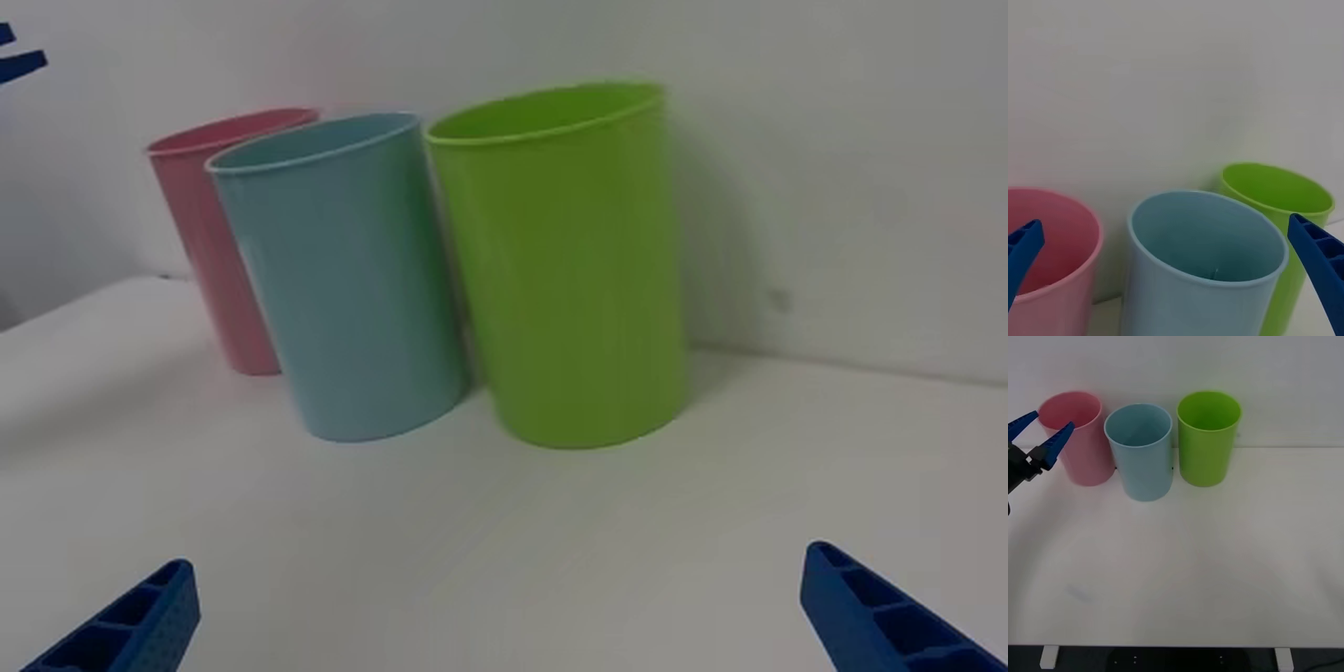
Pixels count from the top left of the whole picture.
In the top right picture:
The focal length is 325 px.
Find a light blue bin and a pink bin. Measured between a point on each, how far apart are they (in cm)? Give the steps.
Light blue bin: at (1195, 315), depth: about 27.3 cm
Pink bin: at (1047, 298), depth: about 23.3 cm
Gap in the image plane: about 11.6 cm
Depth gap = 27.3 - 23.3 = 4.0 cm
Distance = sqrt(gap in the image plane^2 + depth gap^2) = sqrt(11.6^2 + 4.0^2) = 12.3 cm
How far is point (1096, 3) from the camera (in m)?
0.348
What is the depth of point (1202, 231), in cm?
40.8
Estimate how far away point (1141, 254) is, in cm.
28.5
